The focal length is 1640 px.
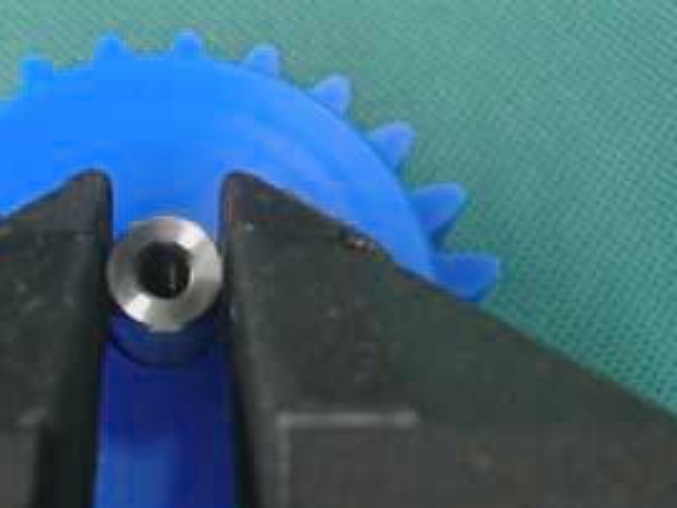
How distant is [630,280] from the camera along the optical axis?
226 millimetres

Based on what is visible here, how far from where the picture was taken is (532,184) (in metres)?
0.23

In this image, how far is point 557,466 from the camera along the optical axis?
93 millimetres

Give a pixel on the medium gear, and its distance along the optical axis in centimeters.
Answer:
[200,167], 17.8 centimeters

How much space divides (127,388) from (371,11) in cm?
9.2

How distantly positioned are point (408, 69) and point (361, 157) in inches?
2.14

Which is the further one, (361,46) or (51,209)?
(361,46)

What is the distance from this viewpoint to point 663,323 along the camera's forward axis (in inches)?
8.83

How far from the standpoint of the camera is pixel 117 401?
16.4 centimetres

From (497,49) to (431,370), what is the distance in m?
0.14

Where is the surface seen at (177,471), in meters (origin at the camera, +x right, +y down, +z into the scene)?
(-0.016, 0.022, 0.164)

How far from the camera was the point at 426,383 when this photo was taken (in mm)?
103

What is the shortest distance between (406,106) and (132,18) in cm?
4.1

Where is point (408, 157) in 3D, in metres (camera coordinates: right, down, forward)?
(0.010, -0.014, 0.230)

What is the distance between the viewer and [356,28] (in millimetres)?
236

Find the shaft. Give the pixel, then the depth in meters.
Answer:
[167,277], 0.154 meters

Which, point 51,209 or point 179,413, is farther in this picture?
point 179,413

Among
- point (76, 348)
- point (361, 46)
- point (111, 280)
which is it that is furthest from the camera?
point (361, 46)

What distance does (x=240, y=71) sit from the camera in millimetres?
185
